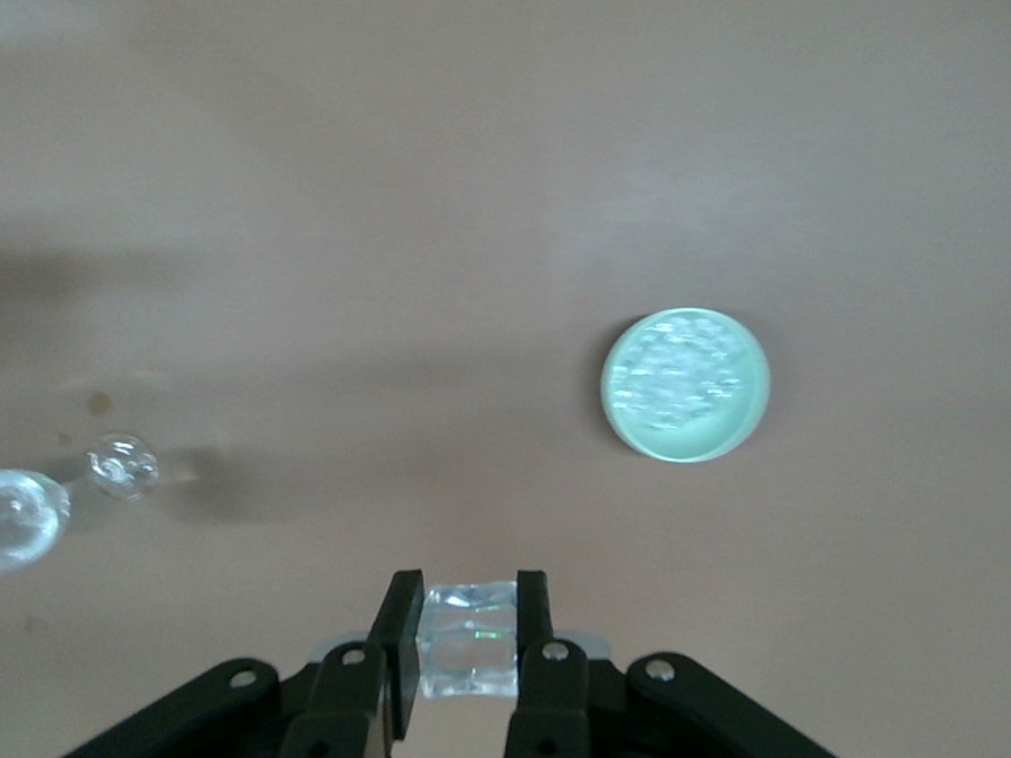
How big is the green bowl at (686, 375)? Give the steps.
Real size ≈ 14.0 cm
Opposite edges: (602, 385), (768, 385)
Apparent size = 768 - 602 = 166 px
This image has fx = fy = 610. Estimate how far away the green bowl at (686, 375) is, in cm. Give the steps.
Depth = focal length * real size / apparent size = 610 * 14.0 / 166 = 51.4 cm
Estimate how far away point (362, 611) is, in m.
0.63
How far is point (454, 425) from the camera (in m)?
0.59
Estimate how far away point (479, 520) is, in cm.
60.3
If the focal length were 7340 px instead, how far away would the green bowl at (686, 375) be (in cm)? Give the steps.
Depth = focal length * real size / apparent size = 7340 * 14.0 / 166 = 619.0 cm
